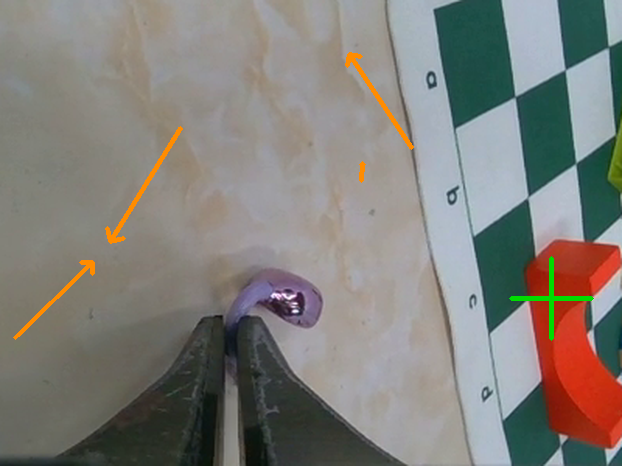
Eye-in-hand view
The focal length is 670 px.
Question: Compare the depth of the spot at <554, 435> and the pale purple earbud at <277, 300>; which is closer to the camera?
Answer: the pale purple earbud at <277, 300>

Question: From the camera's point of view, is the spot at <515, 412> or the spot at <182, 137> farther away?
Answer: the spot at <515, 412>

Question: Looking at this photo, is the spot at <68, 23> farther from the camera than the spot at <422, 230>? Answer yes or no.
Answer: no

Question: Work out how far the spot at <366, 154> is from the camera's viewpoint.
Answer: 7.5 inches

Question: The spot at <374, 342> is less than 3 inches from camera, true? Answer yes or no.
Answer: no

